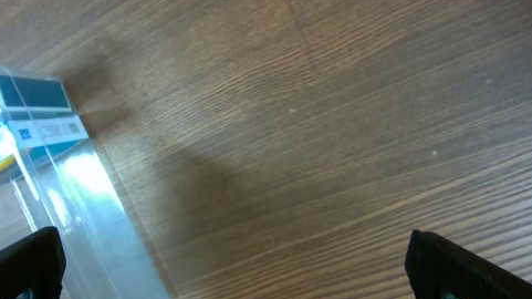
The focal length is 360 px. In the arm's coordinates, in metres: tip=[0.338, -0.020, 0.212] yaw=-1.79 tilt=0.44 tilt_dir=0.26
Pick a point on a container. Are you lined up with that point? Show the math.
Container: at (54, 192)
Where the gripper would land: (300, 143)
Offset right in the image ≈ -0.205 m
Offset up in the image ≈ -0.044 m
Image right, in the arm's axes = (cos(yaw), sin(yaw)) = (cos(-1.79), sin(-1.79)) = (-0.217, -0.976)
Image up, in the arm's axes = (-sin(yaw), cos(yaw)) = (0.976, -0.217)
Move = offset right × image right + offset up × image up = -0.205 × (-0.217, -0.976) + (-0.044) × (0.976, -0.217) = (0.002, 0.210) m
New position = tip + move = (0.338, -0.020) + (0.002, 0.210) = (0.340, 0.190) m
Distance to move = √(0.002² + 0.210²) = 0.210 m
Lined up (within 0.02 m)? 0.210 ≥ 0.02, so no
